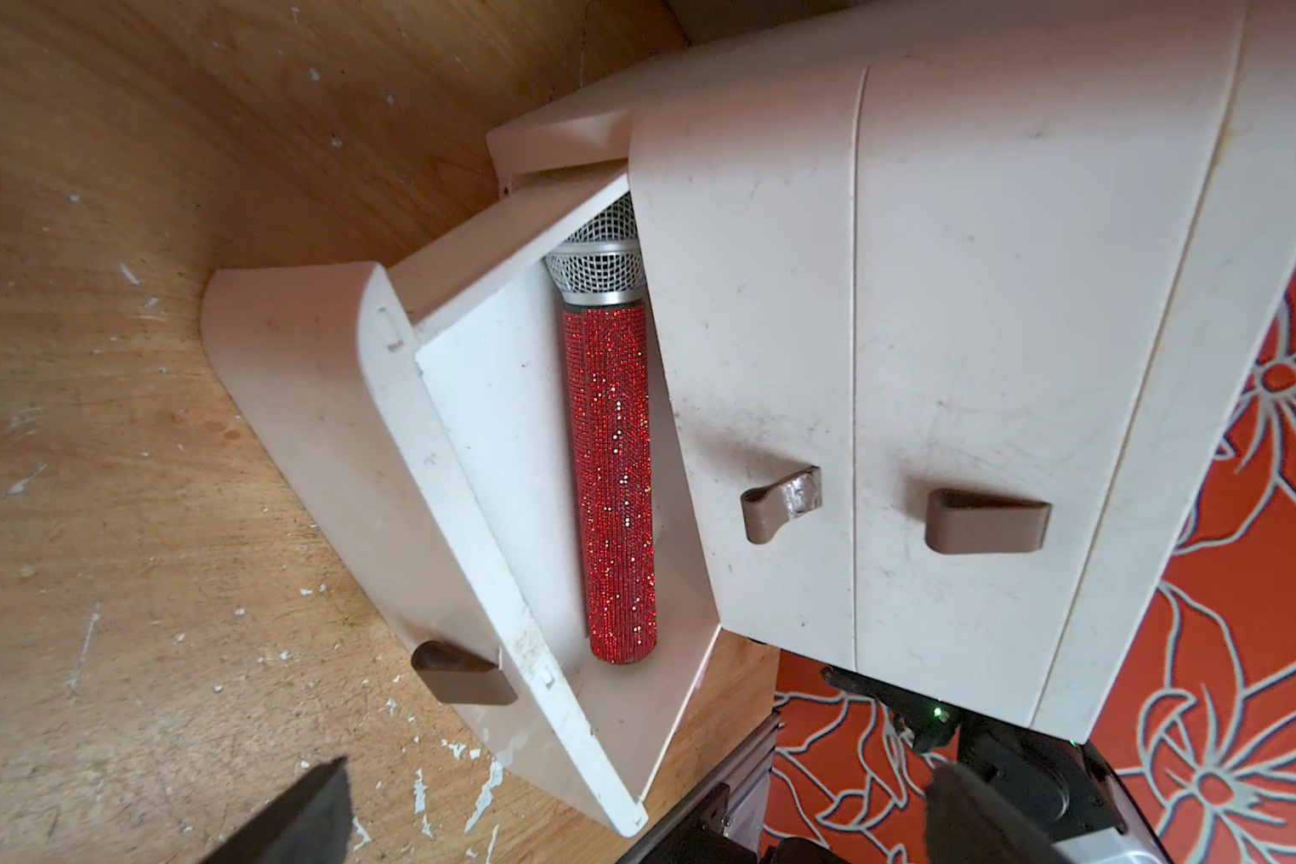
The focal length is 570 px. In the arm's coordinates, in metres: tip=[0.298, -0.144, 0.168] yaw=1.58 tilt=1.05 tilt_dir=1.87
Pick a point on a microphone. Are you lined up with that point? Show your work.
Microphone: pixel (608, 476)
Going straight down, the gripper lands at: (195, 589)
Gap right in the image ≈ 0.160 m
Gap up in the image ≈ 0.007 m
Image right, in the arm's axes = (cos(yaw), sin(yaw)) = (cos(1.58), sin(1.58)) = (-0.009, 1.000)
Image up, in the arm's axes = (-sin(yaw), cos(yaw)) = (-1.000, -0.009)
Move = gap right × image right + gap up × image up = 0.160 × (-0.009, 1.000) + 0.007 × (-1.000, -0.009) = (-0.008, 0.160) m
Goal = tip + move = (0.298, -0.144) + (-0.008, 0.160) = (0.290, 0.016) m
Length of the move = √((-0.008)² + 0.160²) = 0.160 m
Lined up (within 0.02 m)? 0.160 ≥ 0.02, so no
